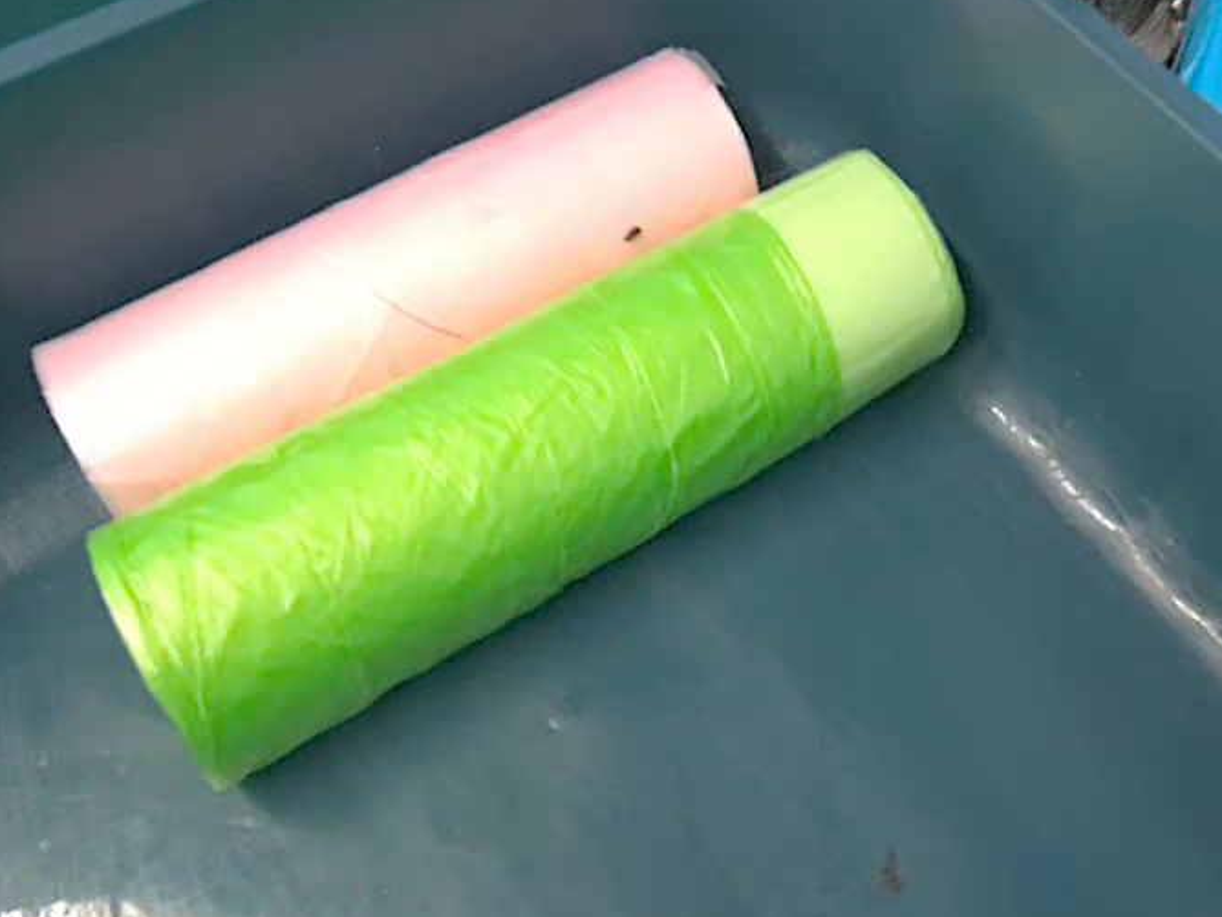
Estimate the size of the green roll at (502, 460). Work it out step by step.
Actual span ~ 14.9 cm
Edge pixels: (141, 672), (925, 214)
Span in pixels = sqrt((925 - 141)**2 + (672 - 214)**2) = 908 px
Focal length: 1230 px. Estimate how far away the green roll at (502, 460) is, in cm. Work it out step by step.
Depth = focal length * actual span / span in pixels = 1230 * 14.9 / 908 = 20.2 cm
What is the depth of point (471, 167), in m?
0.231
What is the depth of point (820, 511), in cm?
23.8
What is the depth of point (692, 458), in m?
0.214
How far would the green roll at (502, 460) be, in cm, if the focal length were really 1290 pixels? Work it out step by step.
Depth = focal length * actual span / span in pixels = 1290 * 14.9 / 908 = 21.2 cm
